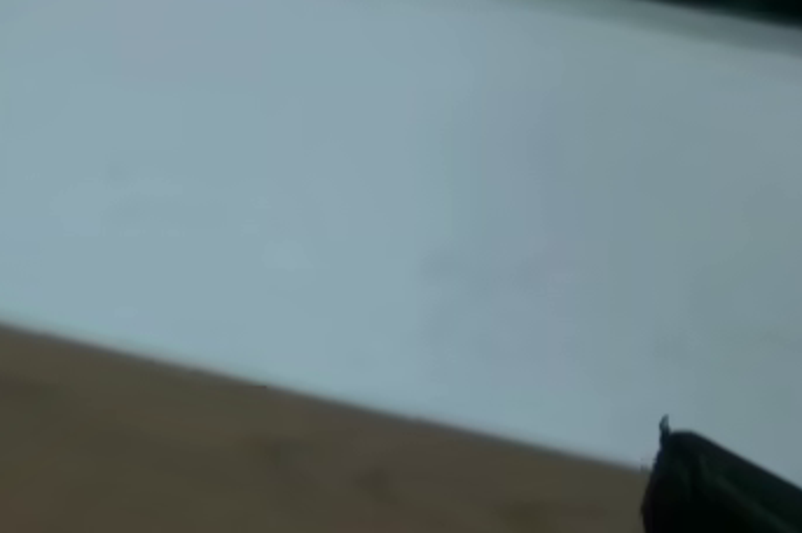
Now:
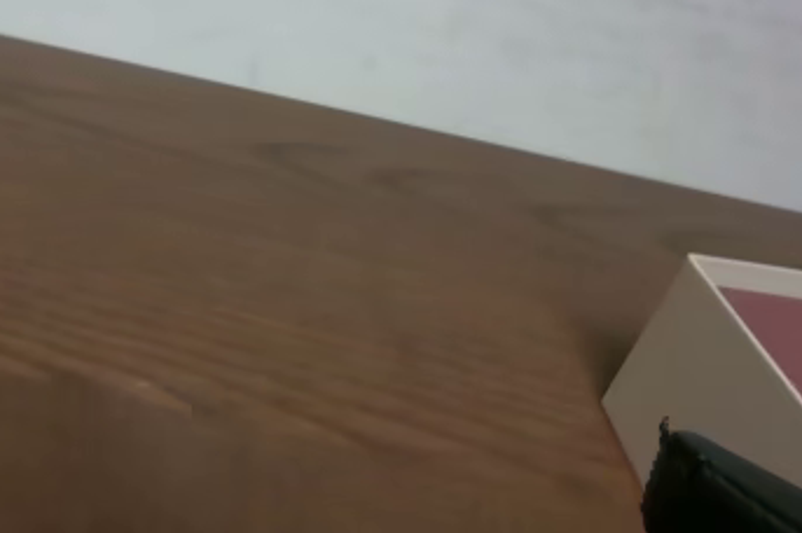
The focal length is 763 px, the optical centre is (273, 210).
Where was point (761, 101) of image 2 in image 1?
[728, 399]
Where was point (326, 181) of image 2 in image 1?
[320, 489]
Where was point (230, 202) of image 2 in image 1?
[229, 519]
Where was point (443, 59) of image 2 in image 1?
[429, 358]
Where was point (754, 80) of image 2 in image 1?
[718, 380]
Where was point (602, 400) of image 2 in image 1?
out of view
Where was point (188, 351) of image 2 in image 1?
out of view
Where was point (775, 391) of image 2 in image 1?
out of view
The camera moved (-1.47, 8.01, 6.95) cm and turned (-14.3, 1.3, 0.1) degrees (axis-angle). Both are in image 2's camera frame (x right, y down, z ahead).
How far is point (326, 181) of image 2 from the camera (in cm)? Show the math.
In image 1: (320, 489)
Lens distortion: small
Corrected for the turn = (320, 489) rotated by (14.3, -1.3, -0.1) degrees = (301, 287)
Parallax in y = 287 - 181 = 106 px
Pixels from centre = 287 - 210 = 77 px
Depth = (focal length * move down - pixels from centre * move ahead) / parallax = (763 * 8.01 - 77 * 6.95) / 106 = (6111.63 - 535.15) / 106 = 5576.48 / 106 = 52.6 cm
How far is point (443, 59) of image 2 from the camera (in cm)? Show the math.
In image 1: (429, 358)
Lens distortion: small
Corrected for the turn = (429, 358) rotated by (14.3, -1.3, -0.1) degrees = (409, 165)
Parallax in y = 165 - 59 = 106 px
Pixels from centre = 165 - 210 = -45 px
Depth = (focal length * move down - pixels from centre * move ahead) / parallax = (763 * 8.01 - (-45) * 6.95) / 106 = (6111.63 - (-312.75)) / 106 = 6424.38 / 106 = 60.6 cm
